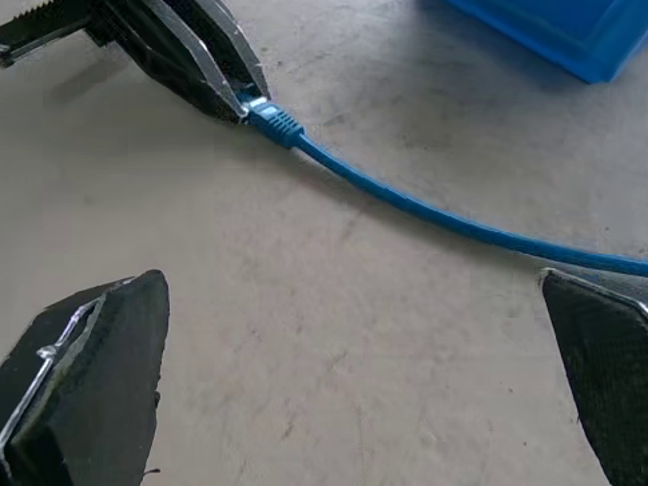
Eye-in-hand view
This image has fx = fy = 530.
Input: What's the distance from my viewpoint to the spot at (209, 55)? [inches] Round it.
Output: 8 inches.
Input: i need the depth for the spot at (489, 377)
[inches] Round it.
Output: The camera is 6 inches from the spot at (489, 377).
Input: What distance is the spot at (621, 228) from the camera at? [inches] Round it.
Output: Somewhere near 7 inches.
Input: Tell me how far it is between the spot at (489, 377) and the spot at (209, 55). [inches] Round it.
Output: About 6 inches.
